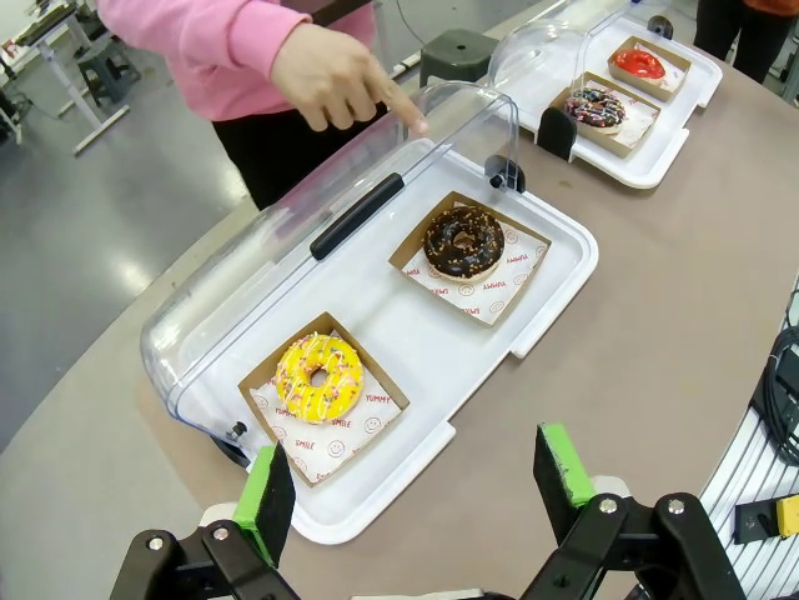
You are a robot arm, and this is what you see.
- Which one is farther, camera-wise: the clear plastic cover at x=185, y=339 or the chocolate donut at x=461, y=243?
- The chocolate donut
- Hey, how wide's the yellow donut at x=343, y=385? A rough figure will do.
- About 4in
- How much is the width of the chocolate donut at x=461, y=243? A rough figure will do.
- About 4in
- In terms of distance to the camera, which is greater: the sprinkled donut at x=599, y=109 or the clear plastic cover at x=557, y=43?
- The sprinkled donut
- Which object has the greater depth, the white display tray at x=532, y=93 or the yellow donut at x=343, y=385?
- The white display tray
